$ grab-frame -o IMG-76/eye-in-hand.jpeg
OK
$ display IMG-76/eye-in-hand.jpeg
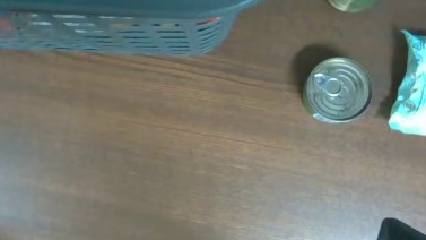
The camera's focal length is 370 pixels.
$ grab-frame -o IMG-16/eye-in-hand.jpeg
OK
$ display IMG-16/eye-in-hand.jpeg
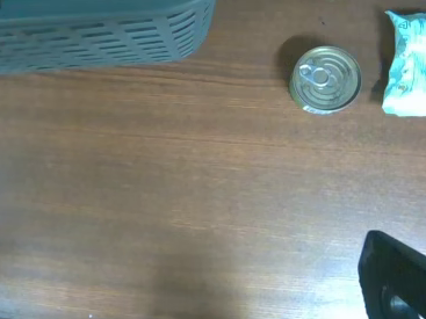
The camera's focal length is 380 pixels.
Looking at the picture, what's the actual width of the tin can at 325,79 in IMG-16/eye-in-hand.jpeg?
7.8 cm
